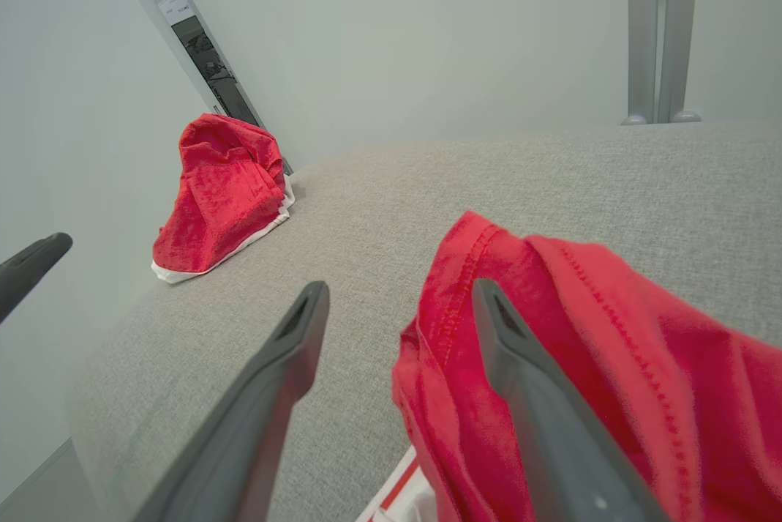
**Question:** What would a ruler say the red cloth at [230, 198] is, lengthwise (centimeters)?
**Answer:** around 17.8 cm

